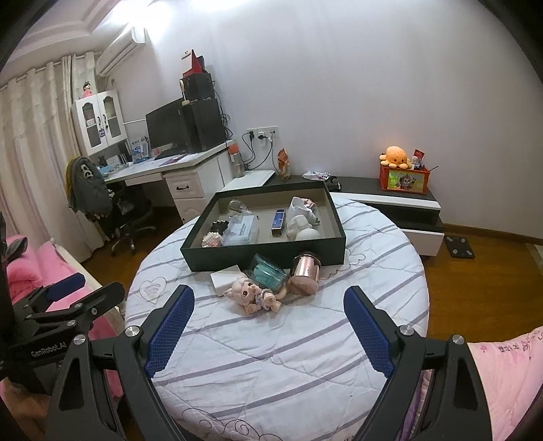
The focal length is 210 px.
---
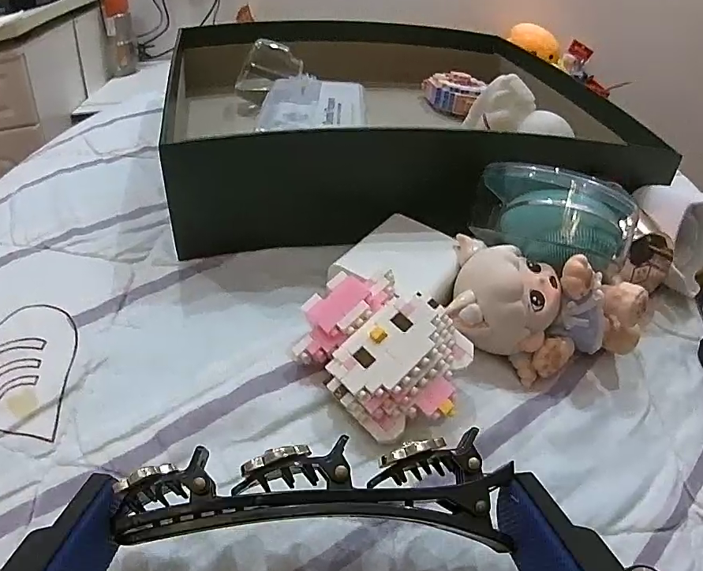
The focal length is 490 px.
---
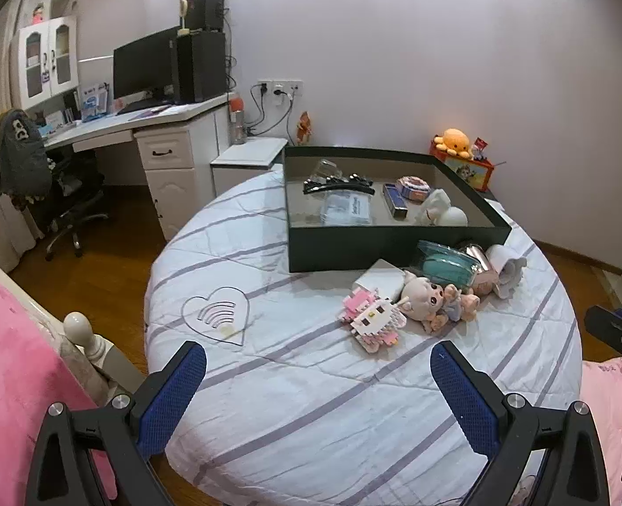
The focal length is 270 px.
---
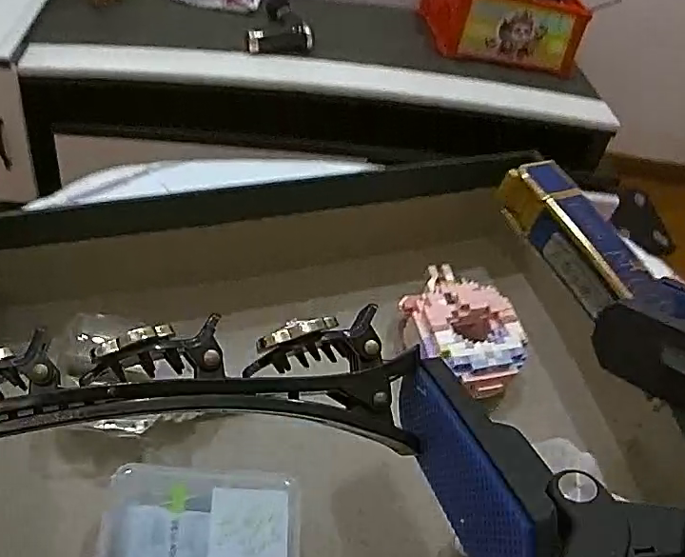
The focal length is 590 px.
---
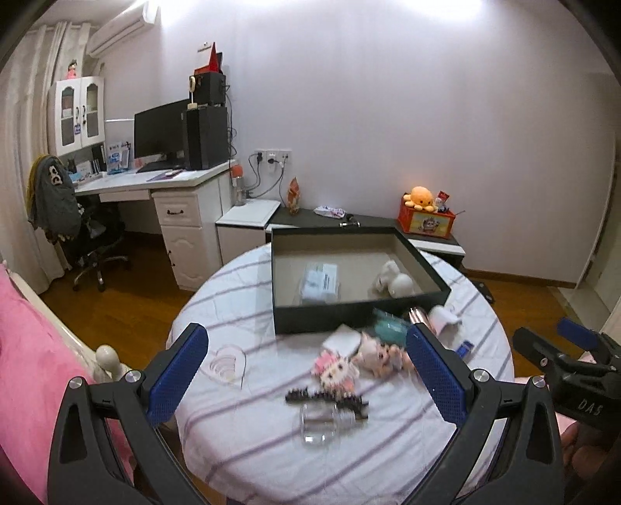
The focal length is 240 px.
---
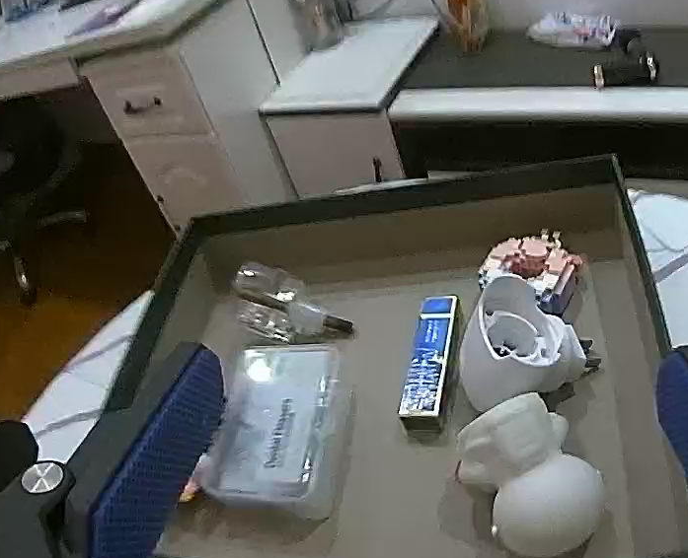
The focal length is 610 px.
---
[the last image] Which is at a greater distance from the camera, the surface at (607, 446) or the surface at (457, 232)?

That's the surface at (457, 232).

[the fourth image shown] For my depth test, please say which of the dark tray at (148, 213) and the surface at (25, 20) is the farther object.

The surface at (25, 20), it's more distant.

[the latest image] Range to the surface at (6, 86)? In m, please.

Roughly 1.337 meters.

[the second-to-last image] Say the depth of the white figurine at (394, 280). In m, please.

Somewhere near 0.367 meters.

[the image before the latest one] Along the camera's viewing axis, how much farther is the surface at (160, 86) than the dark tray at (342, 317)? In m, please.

Depth difference is 0.873 meters.

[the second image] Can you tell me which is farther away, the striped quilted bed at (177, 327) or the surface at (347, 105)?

The surface at (347, 105) is deeper.

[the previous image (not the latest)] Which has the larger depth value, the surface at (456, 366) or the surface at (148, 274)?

It's the surface at (148, 274).

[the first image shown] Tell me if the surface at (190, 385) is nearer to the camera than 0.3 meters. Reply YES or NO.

YES

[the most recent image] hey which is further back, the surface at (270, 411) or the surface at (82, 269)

It would be the surface at (82, 269).

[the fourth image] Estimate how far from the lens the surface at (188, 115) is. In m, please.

Depth: 0.941 meters.

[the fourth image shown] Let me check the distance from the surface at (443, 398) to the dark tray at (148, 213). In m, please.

It's about 0.146 meters.

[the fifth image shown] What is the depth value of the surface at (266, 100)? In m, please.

It's 1.220 meters away.

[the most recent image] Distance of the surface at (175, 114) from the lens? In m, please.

About 1.153 meters.

